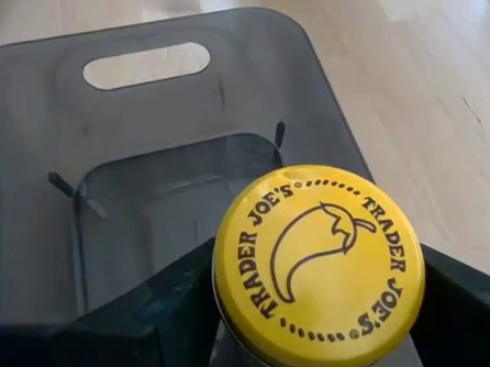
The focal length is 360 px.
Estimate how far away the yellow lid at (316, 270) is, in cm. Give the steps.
True size ≈ 4.3 cm
Edge pixels: (215, 270), (423, 270)
Size in the image = 423 − 215 = 208 px
Distance from the camera = focal length × true size ÷ size in the image = 360 × 4.3 ÷ 208 = 7.4 cm
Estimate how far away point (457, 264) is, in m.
0.085
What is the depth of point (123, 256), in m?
0.171
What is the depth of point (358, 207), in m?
0.079
